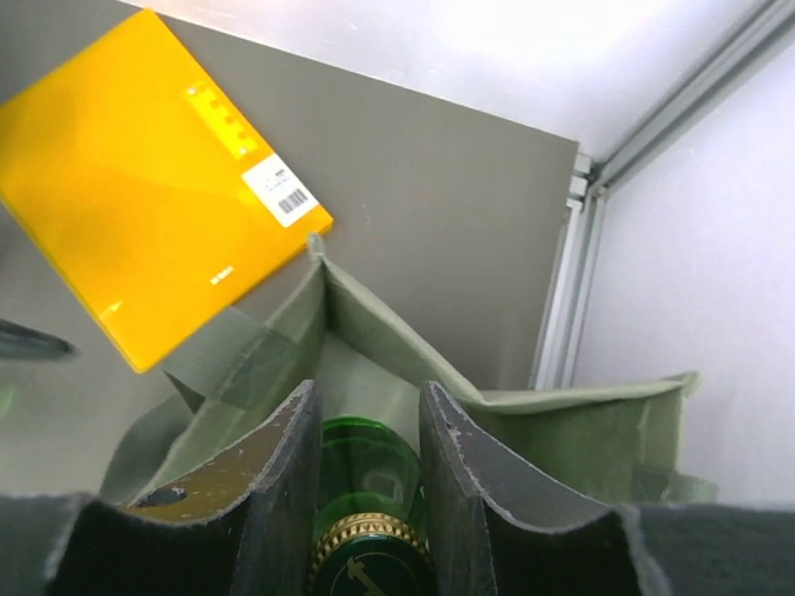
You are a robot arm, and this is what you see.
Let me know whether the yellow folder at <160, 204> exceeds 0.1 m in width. Yes
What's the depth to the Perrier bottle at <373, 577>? 0.104 m
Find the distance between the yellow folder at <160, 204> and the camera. 0.540 m
